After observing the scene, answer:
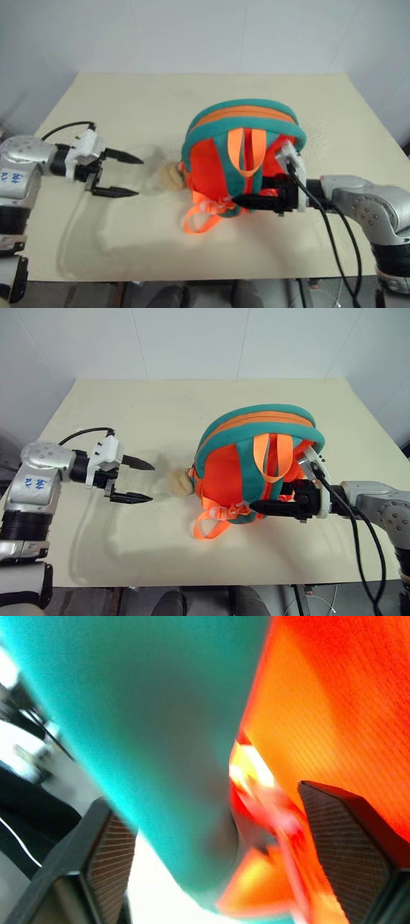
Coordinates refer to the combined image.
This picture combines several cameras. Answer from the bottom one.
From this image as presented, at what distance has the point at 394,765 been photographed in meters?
0.095

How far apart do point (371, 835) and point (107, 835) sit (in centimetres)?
6.7

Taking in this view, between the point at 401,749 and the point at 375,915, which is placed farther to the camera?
the point at 401,749

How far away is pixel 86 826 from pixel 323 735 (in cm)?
10.4

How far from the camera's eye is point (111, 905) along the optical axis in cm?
7.0

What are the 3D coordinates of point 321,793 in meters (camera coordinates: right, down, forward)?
(0.039, 0.008, 0.086)

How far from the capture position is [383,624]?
0.246 ft

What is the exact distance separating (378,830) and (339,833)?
1.1 centimetres

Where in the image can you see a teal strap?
[148,743]

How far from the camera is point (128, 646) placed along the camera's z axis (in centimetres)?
6.3

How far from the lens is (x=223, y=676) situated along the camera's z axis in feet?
0.201

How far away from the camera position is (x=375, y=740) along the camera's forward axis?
3.72 inches

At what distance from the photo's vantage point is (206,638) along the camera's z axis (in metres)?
0.055

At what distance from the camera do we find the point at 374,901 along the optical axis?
6.3 cm

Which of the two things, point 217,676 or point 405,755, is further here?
point 405,755

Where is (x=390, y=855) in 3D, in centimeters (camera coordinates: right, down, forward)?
(4.3, 2.0, 5.9)

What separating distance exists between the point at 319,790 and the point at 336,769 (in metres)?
0.039
